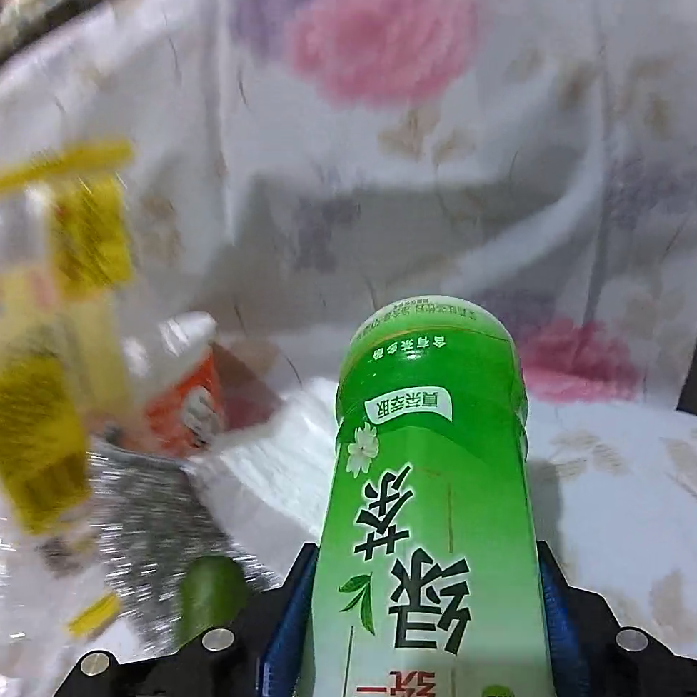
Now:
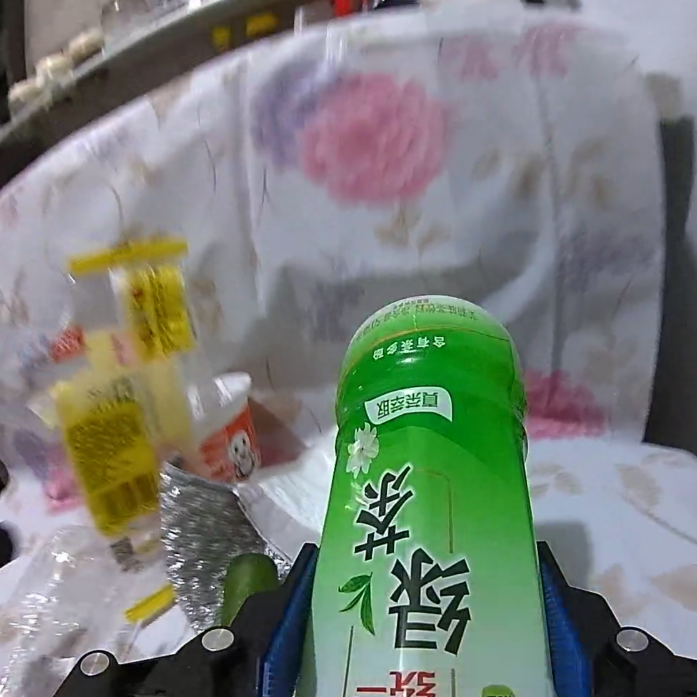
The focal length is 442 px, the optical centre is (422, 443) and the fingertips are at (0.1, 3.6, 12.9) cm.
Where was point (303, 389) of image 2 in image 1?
[281, 331]
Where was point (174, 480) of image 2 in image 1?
[109, 462]
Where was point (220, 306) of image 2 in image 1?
[177, 230]
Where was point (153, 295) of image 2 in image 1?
[82, 214]
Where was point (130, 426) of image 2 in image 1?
[51, 391]
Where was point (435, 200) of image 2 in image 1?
[459, 101]
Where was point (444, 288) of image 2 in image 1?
[465, 209]
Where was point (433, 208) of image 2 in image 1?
[456, 111]
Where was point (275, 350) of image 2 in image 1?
[245, 284]
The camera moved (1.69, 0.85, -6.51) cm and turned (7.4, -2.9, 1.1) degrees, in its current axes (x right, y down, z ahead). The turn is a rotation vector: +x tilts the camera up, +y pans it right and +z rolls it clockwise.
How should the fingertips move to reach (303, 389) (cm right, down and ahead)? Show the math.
Same point in image 1: (281, 331)
Lens distortion: small
Without the rotation = (281, 331) rotated by (-7.4, 2.9, -1.1) degrees = (307, 394)
Disparity in y = 394 - 389 = 5 px, too small to triangulate
Depth ~ 35.5 cm
Right of the camera ~ -9.8 cm
Down from the camera ~ -4.5 cm
Offset = (right, down, depth) - fingertips = (-9.8, -4.5, 35.5) - (0.1, 3.6, 12.9) = (-9.9, -8.1, 22.6) cm
Between the fingers? no
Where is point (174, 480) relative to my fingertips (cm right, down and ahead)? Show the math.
Same point in image 1: (109, 462)
Lens distortion: significant, but it mostly cancels in the depth
Without the rotation = (109, 462) rotated by (-7.4, 2.9, -1.1) degrees = (138, 524)
Disparity in y = 524 - 480 = 44 px
Pixels from centre = 524 - 443 = 81 px
Depth = (focal length * move down - pixels from centre * move ahead) / disparity = (442 * 0.85 - 81 * (-6.51)) / 44 = (375.7 - (-527.31)) / 44 = 903.01 / 44 = 20.5 cm
Right of the camera ~ -13.0 cm
Down from the camera ~ 2.0 cm
Offset = (right, down, depth) - fingertips = (-13.0, 2.0, 20.5) - (0.1, 3.6, 12.9) = (-13.1, -1.6, 7.6) cm
Between the fingers? no
